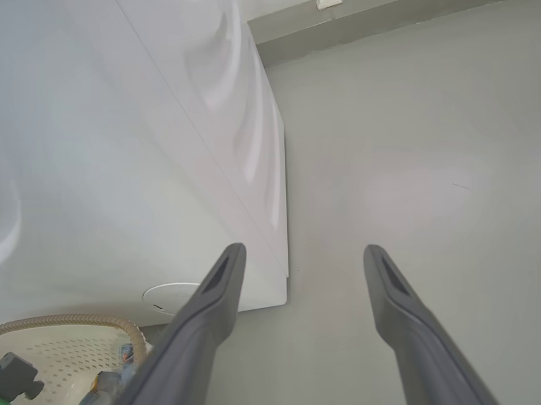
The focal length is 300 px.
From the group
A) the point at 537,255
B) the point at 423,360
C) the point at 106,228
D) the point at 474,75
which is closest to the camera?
the point at 423,360

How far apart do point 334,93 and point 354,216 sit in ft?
1.182

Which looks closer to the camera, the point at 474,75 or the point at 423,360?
the point at 423,360

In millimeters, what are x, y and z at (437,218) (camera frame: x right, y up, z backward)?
(255, -25, -437)

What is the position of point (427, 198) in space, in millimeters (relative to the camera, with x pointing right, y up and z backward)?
(255, 6, -463)

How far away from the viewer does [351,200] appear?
1.693 ft

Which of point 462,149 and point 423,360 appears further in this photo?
point 462,149

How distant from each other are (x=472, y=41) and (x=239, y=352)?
817 millimetres

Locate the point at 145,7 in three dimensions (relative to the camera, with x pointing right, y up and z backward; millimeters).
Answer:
(-81, 127, -197)

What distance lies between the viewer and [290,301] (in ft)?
1.464

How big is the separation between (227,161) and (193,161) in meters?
0.064

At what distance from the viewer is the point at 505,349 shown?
1.026 ft

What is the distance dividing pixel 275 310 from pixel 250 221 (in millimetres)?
203

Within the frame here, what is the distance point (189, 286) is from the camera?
337 millimetres

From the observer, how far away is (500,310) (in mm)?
336

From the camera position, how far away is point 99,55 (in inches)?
5.84

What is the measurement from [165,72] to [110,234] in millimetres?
137

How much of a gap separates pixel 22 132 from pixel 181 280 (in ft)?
0.655

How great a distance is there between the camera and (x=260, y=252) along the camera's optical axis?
0.318 m

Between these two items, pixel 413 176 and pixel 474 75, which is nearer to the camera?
pixel 413 176

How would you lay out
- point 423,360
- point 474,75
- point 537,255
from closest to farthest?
point 423,360, point 537,255, point 474,75

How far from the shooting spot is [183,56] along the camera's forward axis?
0.238 metres

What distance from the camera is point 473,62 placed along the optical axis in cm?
60.9
